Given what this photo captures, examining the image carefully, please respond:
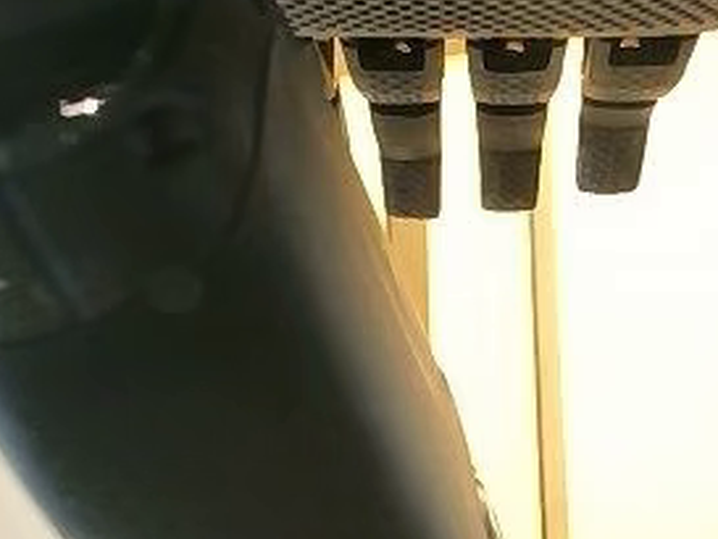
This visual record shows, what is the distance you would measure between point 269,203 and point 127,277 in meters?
0.01

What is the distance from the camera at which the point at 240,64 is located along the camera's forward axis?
0.05 m

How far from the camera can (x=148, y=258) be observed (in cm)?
5.3

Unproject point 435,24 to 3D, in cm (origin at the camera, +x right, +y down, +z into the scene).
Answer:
(0.9, -2.9, 9.6)

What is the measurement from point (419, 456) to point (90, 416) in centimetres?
2.8

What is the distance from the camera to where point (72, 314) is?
0.178 ft

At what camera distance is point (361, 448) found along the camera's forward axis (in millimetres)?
65

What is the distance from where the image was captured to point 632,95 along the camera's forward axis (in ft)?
0.44

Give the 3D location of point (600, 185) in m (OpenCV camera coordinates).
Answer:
(0.049, -0.017, 0.158)

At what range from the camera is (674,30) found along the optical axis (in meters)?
0.09

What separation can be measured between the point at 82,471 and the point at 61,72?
0.093 ft

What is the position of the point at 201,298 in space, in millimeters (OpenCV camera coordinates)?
(-10, 2, 54)

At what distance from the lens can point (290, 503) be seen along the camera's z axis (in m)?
0.06

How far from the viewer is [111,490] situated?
61 millimetres

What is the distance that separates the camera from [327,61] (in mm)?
123
